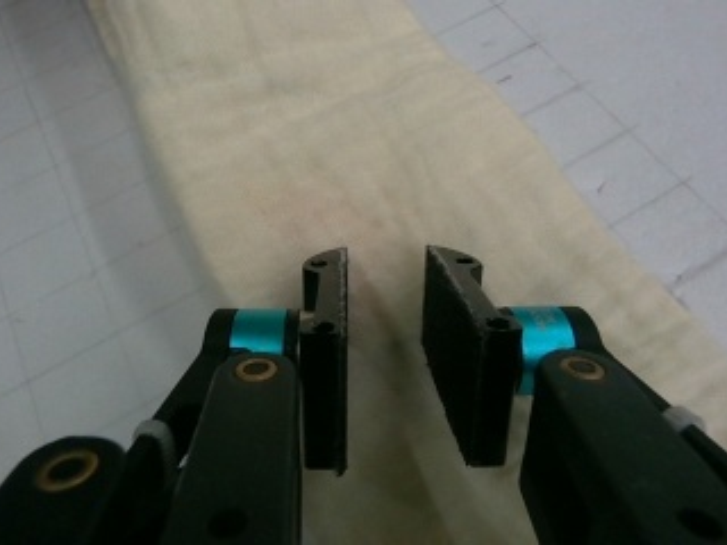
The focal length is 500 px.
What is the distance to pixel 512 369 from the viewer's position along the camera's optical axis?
0.234 ft

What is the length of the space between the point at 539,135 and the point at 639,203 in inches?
1.22

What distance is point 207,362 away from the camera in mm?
72

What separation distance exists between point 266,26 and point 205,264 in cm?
8.6

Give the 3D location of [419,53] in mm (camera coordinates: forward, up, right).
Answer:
(152, 67, 17)

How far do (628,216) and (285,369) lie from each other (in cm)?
10.3

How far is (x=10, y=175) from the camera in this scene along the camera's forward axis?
0.457 ft

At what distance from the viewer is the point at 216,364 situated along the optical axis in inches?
2.82

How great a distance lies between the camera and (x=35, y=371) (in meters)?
0.116

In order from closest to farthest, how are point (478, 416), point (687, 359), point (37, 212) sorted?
1. point (478, 416)
2. point (687, 359)
3. point (37, 212)

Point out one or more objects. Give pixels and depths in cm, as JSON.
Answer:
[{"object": "mat", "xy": [291, 135], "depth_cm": 14.1}, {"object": "cloth", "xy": [332, 137], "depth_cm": 14.0}]

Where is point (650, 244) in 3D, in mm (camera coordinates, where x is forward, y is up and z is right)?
(124, 7, 70)

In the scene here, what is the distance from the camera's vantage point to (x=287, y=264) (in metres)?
0.125

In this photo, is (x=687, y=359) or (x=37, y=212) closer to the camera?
(x=687, y=359)

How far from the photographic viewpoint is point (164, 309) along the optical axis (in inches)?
4.77

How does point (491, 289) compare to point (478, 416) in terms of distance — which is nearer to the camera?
point (478, 416)

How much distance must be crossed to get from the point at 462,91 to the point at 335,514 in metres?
0.117

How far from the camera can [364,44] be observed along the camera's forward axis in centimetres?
15.4
